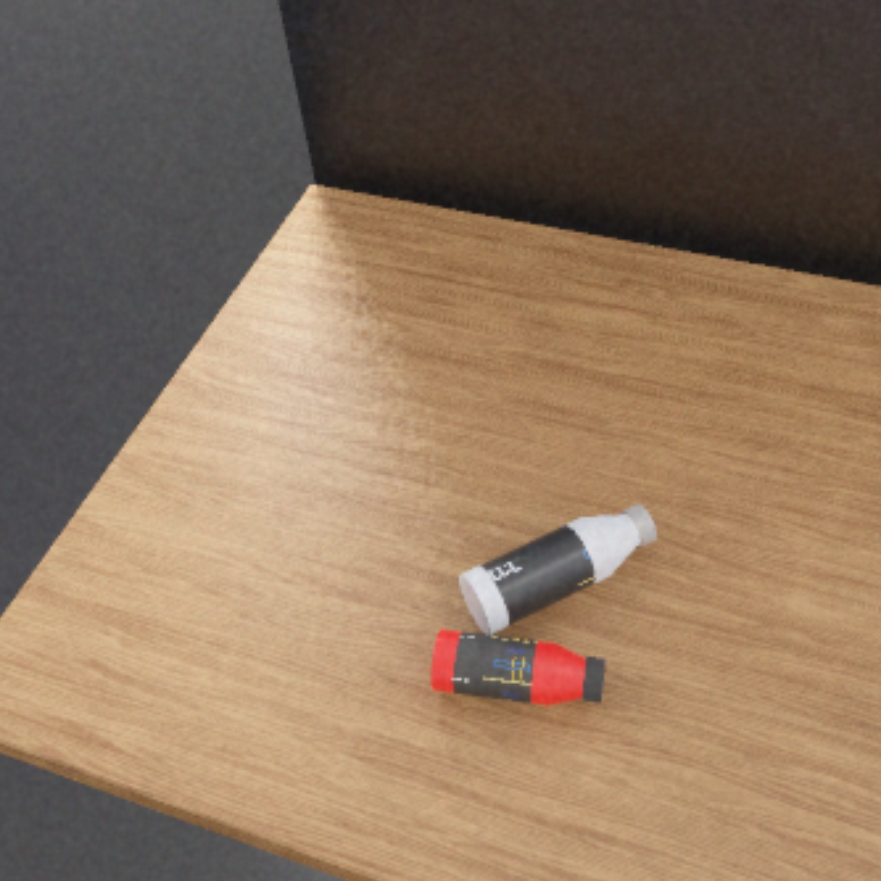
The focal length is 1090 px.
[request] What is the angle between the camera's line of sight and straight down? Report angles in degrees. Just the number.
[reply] 41
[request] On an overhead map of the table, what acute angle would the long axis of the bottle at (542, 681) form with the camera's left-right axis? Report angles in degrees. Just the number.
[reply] 11
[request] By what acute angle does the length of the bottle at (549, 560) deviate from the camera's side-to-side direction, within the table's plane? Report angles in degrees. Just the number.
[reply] 27
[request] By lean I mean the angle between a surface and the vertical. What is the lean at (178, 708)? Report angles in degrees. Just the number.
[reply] 90
